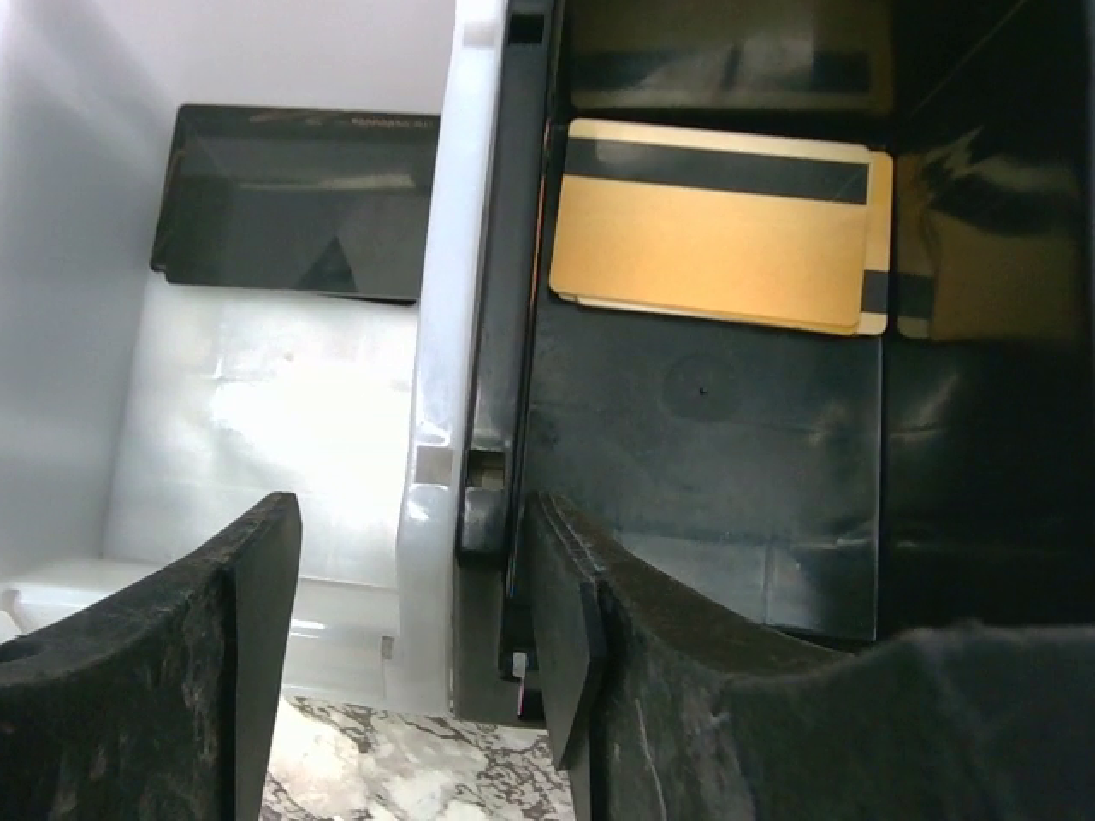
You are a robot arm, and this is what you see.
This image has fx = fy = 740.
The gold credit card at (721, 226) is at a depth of 208 mm.
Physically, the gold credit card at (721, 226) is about 92 mm in length.
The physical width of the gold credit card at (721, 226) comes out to 53 mm.
